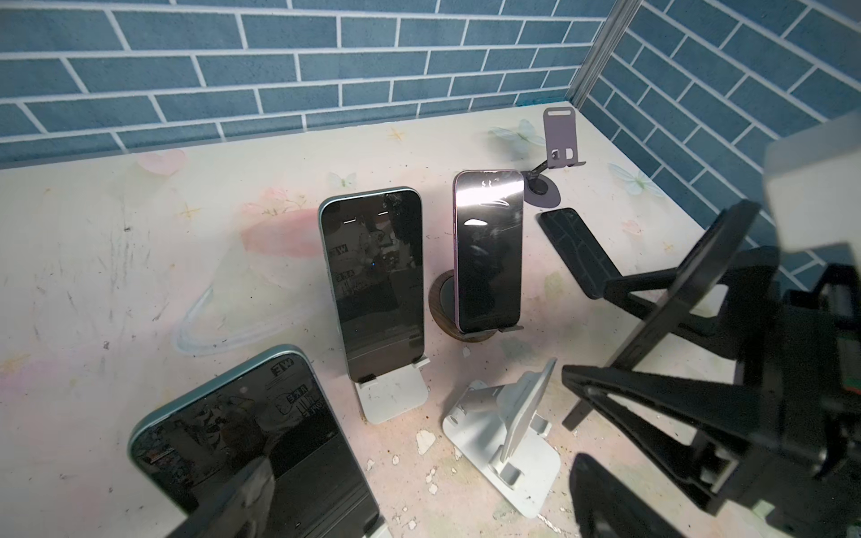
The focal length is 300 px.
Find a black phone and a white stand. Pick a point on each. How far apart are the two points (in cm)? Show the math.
Black phone: pixel (489, 191), depth: about 27.8 cm
White stand: pixel (393, 393), depth: about 29.4 cm
Offset across the image: about 20.0 cm
Depth offset = 29.4 - 27.8 = 1.6 cm
Distance = sqrt(offset across the image^2 + depth offset^2) = sqrt(20.0^2 + 1.6^2) = 20.1 cm
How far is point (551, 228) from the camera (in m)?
0.453
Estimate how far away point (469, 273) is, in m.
0.290
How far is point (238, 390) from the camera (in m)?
0.127
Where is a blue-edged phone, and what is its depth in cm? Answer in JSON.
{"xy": [261, 411], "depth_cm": 13.6}
